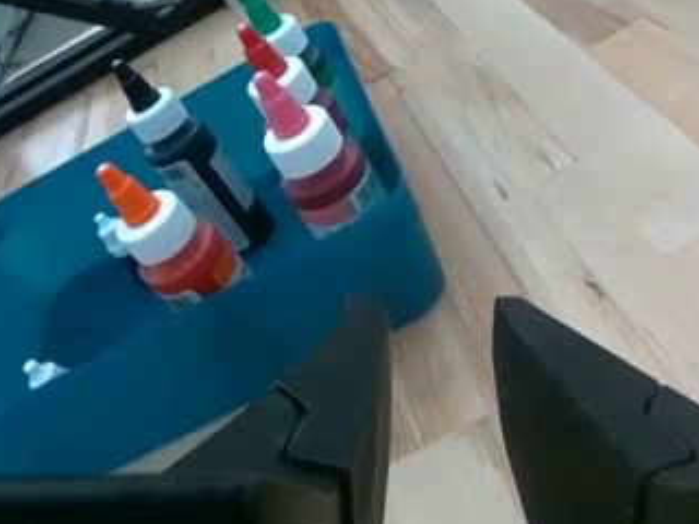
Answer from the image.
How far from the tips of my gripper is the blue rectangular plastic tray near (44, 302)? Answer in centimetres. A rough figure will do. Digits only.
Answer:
38
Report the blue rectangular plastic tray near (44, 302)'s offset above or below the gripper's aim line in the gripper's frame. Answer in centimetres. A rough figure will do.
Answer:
down: 15
